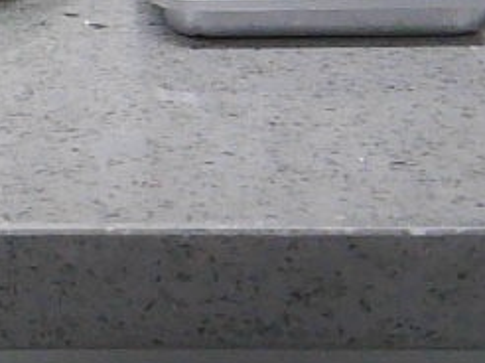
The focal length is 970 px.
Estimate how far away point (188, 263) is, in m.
0.26
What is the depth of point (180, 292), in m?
0.27
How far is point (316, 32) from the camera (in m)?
0.37
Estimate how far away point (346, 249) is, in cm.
25.9
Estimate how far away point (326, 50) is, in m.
0.37
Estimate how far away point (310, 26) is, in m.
0.37
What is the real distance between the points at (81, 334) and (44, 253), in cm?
2.8
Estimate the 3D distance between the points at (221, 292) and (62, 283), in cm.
4.4
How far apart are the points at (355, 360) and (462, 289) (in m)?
0.05
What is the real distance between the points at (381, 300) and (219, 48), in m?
0.14
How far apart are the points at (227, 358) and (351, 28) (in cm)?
14.0
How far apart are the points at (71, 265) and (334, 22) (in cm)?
16.0
